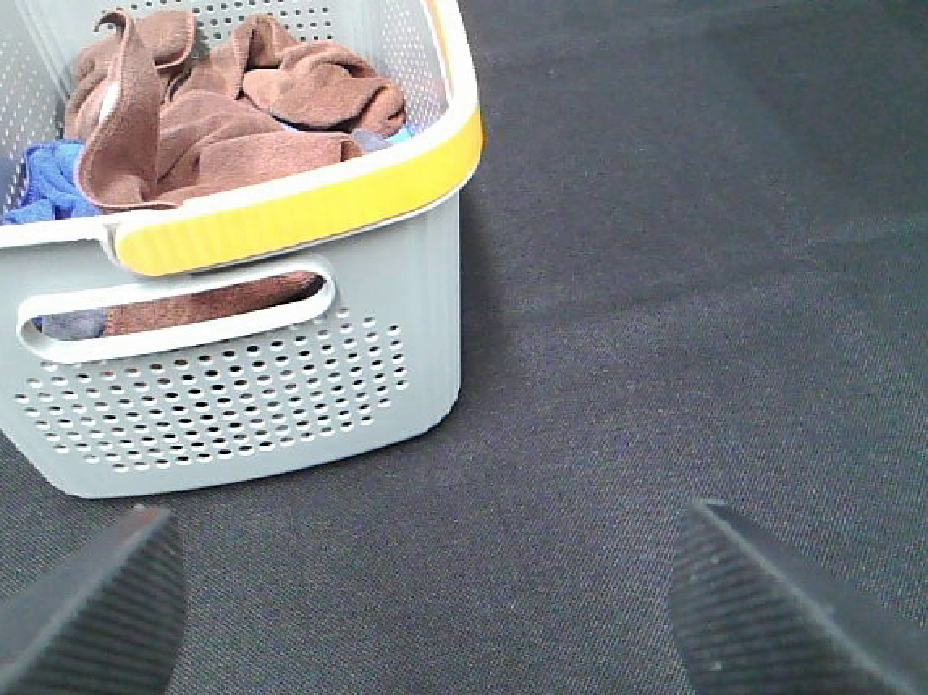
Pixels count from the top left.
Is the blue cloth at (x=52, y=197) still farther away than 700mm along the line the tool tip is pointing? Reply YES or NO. NO
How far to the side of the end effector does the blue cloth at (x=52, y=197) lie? left by 217mm
